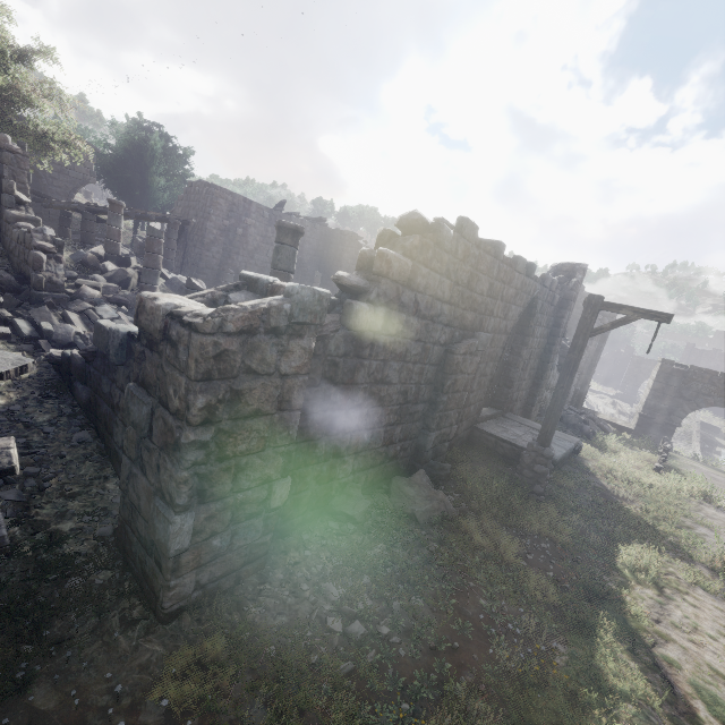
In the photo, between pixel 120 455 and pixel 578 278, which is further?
pixel 578 278

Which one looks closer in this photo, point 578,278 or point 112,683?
point 112,683

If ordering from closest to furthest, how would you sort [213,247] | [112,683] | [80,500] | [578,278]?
[112,683], [80,500], [578,278], [213,247]

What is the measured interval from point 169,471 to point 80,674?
5.83ft

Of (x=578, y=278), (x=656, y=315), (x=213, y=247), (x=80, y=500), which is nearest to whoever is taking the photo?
(x=80, y=500)

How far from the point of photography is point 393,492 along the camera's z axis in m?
7.07

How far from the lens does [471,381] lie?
8570 millimetres

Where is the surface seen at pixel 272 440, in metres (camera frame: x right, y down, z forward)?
(-1.02, 0.88, 4.09)

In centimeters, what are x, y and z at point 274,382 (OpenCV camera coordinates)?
(-94, 21, 388)

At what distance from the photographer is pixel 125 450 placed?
13.6ft

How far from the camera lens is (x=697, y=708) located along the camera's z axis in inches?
159

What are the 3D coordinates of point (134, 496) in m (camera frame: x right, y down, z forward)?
(-2.52, 1.48, 4.01)

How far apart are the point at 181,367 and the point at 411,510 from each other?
191 inches

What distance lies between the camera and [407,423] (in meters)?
7.31

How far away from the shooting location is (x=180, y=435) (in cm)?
338

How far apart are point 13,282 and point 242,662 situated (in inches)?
439

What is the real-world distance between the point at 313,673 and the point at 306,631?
1.35 ft

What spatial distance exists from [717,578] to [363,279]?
337 inches

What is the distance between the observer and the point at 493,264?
7969 millimetres

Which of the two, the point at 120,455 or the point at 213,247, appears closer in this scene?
the point at 120,455

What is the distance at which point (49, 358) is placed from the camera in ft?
23.0

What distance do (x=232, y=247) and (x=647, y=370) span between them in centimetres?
5310

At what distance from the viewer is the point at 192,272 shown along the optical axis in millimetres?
22875
